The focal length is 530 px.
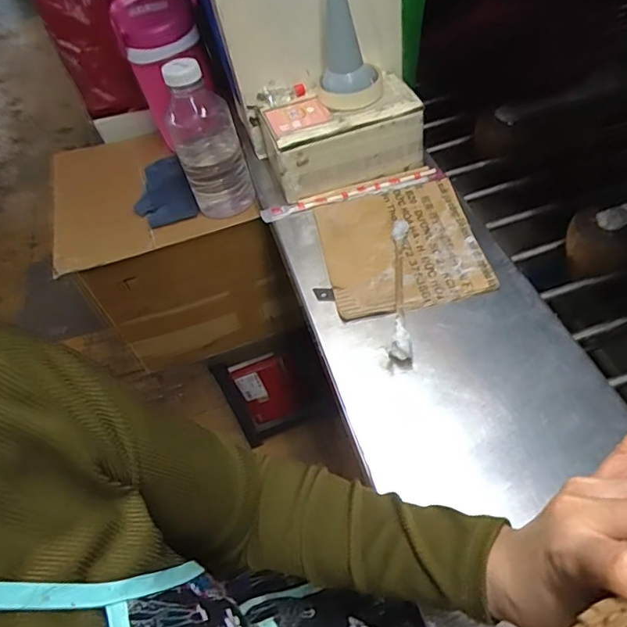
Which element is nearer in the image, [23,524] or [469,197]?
[23,524]

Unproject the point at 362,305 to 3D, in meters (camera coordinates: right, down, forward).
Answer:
(0.053, -0.009, 0.565)

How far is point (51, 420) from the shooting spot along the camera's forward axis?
0.208 meters

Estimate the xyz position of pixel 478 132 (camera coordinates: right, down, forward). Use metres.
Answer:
(0.249, -0.273, 0.786)

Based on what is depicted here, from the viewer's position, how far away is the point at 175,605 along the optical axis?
0.774 ft

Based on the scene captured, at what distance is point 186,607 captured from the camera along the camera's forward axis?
24.0 centimetres

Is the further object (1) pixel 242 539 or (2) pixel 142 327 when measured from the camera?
(2) pixel 142 327

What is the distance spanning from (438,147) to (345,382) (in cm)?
47.4

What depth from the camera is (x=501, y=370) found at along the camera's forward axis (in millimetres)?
500

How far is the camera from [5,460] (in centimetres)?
19.4

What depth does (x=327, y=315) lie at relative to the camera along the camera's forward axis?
0.577m

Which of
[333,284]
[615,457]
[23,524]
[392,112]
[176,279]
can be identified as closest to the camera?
[23,524]

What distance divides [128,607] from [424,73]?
0.961m

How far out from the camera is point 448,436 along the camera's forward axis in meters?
0.461

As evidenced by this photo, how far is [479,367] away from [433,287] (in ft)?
0.351

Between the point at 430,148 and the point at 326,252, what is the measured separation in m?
0.304

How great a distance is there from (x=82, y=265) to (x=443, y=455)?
24.18 inches

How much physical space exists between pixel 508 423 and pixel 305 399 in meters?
0.835

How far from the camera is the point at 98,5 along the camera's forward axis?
82.0 cm

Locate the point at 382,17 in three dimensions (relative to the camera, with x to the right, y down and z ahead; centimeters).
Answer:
(9.2, -39.1, 69.5)

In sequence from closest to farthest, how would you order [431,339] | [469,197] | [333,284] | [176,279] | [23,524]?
[23,524]
[431,339]
[333,284]
[469,197]
[176,279]

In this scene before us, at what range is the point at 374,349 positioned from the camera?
0.538 m
